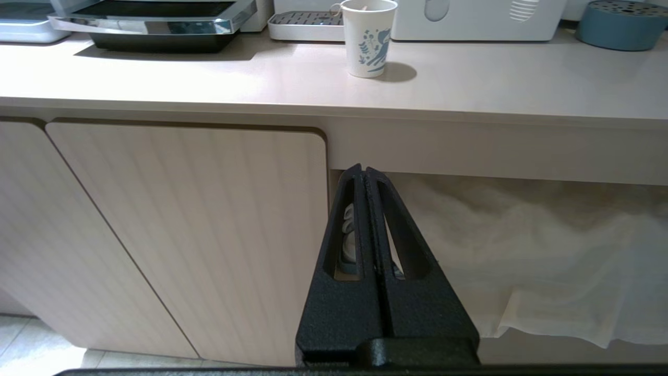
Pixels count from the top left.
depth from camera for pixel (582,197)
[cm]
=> 70.4
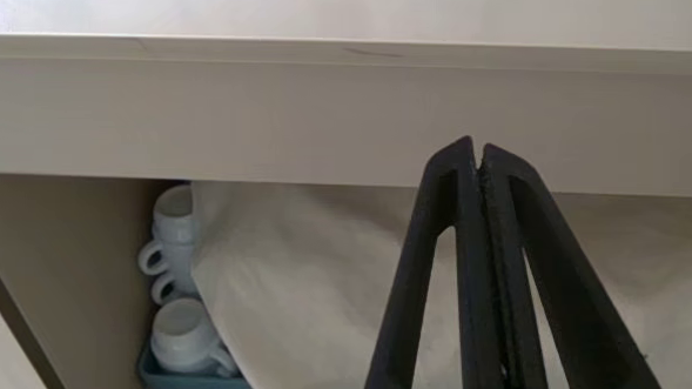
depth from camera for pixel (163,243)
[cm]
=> 79.5
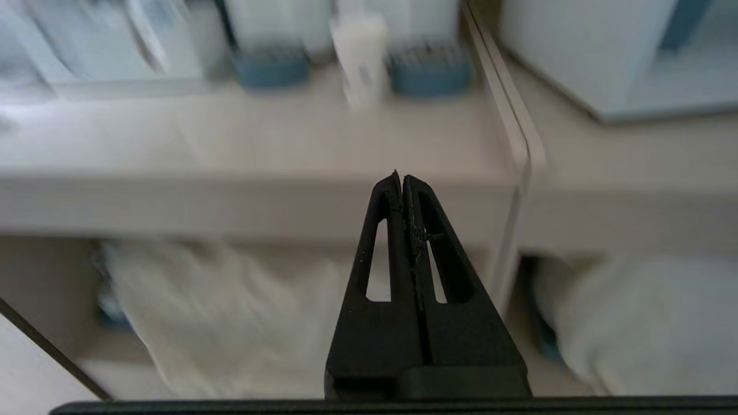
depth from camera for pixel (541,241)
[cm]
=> 42.1
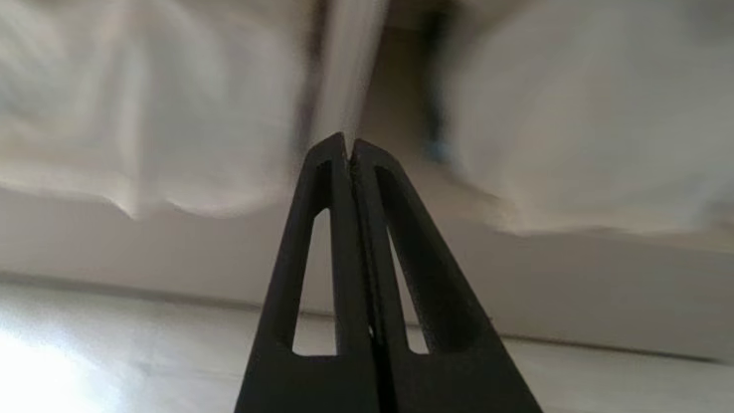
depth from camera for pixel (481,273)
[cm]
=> 98.9
